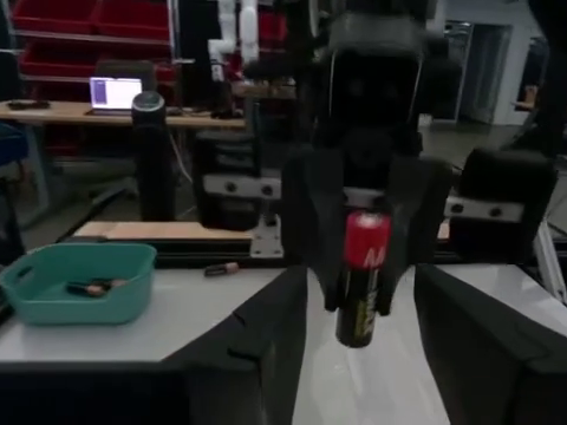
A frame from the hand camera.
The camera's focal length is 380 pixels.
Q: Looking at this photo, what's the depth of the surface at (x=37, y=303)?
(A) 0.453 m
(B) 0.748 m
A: (A) 0.453 m
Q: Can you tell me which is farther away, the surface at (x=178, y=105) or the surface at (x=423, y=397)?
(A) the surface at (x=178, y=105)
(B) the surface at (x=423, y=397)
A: (A) the surface at (x=178, y=105)
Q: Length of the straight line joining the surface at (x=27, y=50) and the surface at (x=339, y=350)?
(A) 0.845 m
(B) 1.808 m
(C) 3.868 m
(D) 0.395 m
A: (C) 3.868 m
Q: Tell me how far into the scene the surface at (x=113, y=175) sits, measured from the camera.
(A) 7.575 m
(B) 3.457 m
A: (B) 3.457 m
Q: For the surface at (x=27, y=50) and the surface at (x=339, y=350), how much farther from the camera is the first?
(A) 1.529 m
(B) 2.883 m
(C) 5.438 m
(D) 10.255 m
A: (B) 2.883 m
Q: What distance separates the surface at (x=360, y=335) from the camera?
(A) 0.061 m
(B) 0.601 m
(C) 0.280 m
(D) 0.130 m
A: (D) 0.130 m
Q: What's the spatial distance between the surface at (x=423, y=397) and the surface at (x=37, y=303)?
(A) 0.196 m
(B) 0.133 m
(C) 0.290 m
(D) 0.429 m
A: (D) 0.429 m
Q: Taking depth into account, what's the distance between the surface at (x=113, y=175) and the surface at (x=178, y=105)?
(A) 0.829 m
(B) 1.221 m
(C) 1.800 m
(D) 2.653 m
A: (A) 0.829 m
